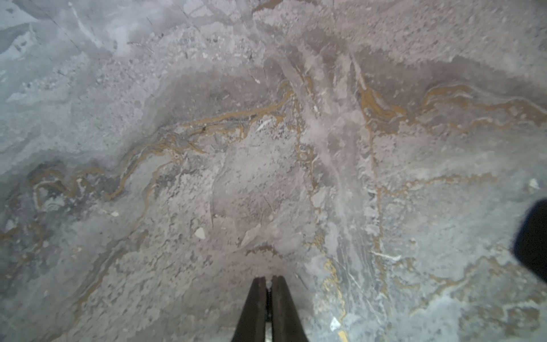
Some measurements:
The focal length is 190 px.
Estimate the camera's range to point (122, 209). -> Approximately 3.9 in
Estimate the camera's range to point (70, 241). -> Approximately 3.8 in
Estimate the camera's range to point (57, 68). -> Approximately 4.0 in
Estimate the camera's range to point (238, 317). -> Approximately 3.8 in
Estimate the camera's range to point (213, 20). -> Approximately 4.2 in
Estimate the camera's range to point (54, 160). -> Approximately 3.8 in
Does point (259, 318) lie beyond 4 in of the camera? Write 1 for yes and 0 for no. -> 0
